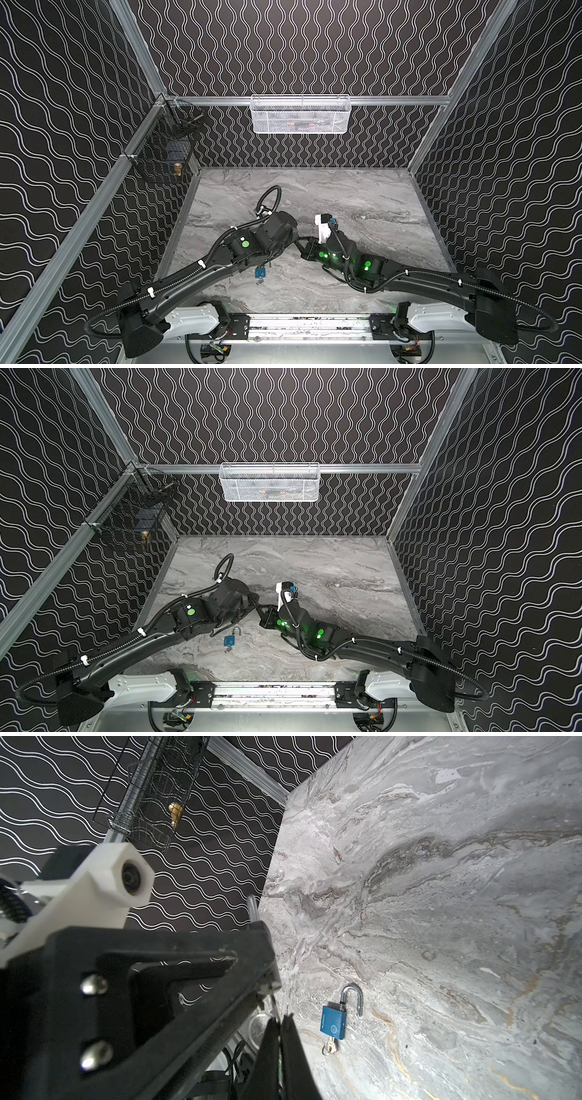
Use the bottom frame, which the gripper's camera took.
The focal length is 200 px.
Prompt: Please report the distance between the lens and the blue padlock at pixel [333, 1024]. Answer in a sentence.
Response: The camera sees the blue padlock at pixel [333, 1024] at a depth of 292 mm.

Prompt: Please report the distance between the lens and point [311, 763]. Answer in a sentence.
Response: The camera sees point [311, 763] at a depth of 623 mm.

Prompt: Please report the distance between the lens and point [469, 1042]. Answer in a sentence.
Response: The camera sees point [469, 1042] at a depth of 189 mm.

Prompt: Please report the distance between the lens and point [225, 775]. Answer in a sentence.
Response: The camera sees point [225, 775] at a depth of 657 mm.

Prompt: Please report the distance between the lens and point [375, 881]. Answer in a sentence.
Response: The camera sees point [375, 881] at a depth of 321 mm.

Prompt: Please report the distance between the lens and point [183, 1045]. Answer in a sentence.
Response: The camera sees point [183, 1045] at a depth of 66 mm.

